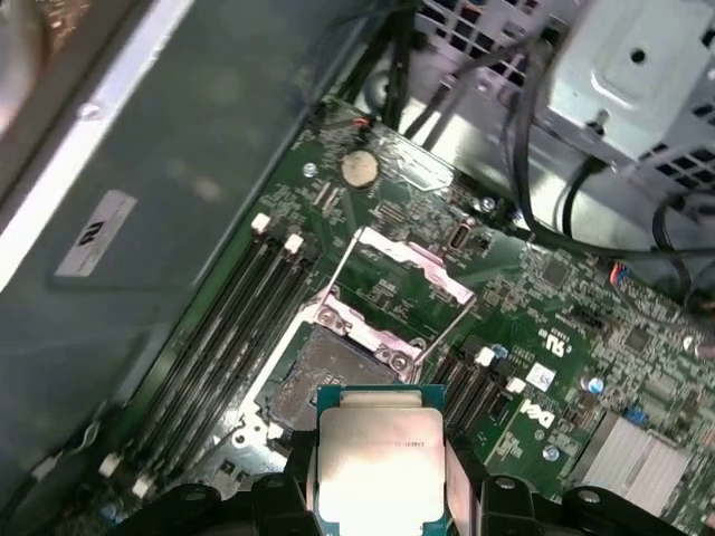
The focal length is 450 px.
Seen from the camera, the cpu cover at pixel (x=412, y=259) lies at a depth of 24.5 centimeters.
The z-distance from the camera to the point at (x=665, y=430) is 24.1 centimeters.
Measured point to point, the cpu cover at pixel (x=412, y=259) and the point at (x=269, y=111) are 10.6 centimeters apart.
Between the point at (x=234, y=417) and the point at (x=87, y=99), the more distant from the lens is the point at (x=234, y=417).
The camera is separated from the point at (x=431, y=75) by 26.9 centimeters.
